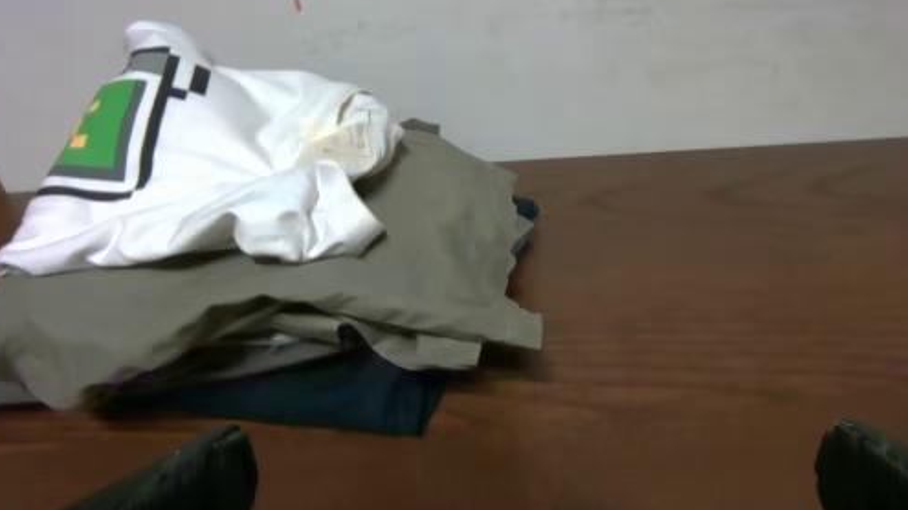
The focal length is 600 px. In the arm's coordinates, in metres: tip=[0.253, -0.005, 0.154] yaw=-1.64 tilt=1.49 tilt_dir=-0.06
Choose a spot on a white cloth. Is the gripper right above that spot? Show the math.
White cloth: at (213, 158)
Going straight down, the gripper lands: below the image
Offset right in the image ≈ -0.195 m
Offset up in the image ≈ 0.261 m
Image right, in the arm's axes = (cos(yaw), sin(yaw)) = (cos(-1.64), sin(-1.64)) = (-0.069, -0.998)
Image up, in the arm's axes = (-sin(yaw), cos(yaw)) = (0.998, -0.069)
Move = offset right × image right + offset up × image up = -0.195 × (-0.069, -0.998) + 0.261 × (0.998, -0.069) = (0.274, 0.177) m
New position = tip + move = (0.253, -0.005) + (0.274, 0.177) = (0.527, 0.172) m
Length of the move = √(0.274² + 0.177²) = 0.326 m
Lined up (within 0.02 m)? 0.326 ≥ 0.02, so no
